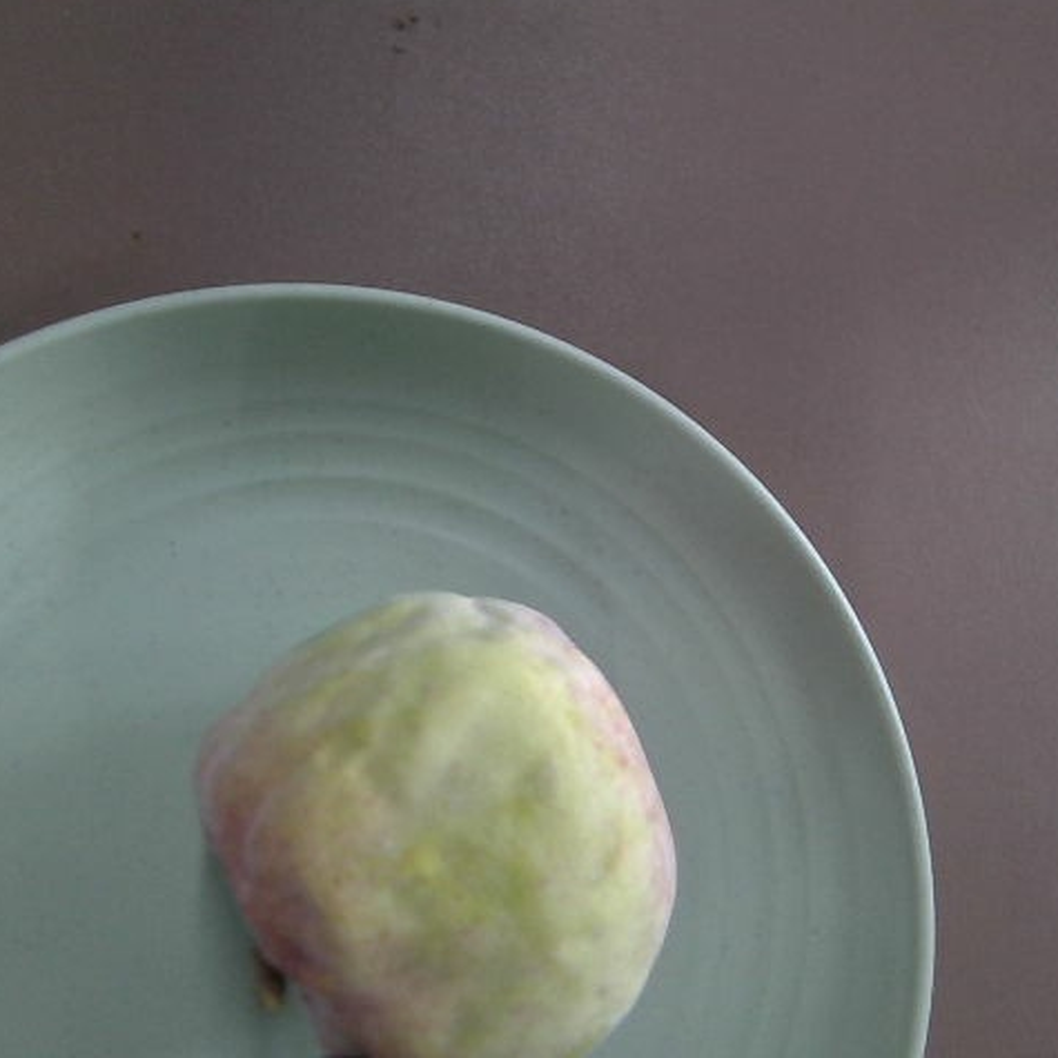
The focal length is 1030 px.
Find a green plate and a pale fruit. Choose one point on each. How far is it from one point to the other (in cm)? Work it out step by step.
Green plate: pixel (159, 488), depth ≈ 19.9 cm
Pale fruit: pixel (437, 818), depth ≈ 13.8 cm
Difference across the image ≈ 7.8 cm
Depth difference = 19.9 - 13.8 = 6.1 cm
Straight-line distance = sqrt(difference across the image^2 + depth difference^2) = sqrt(7.8^2 + 6.1^2) = 9.9 cm
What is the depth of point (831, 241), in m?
0.240
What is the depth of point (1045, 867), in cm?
23.0
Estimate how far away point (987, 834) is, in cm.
22.9
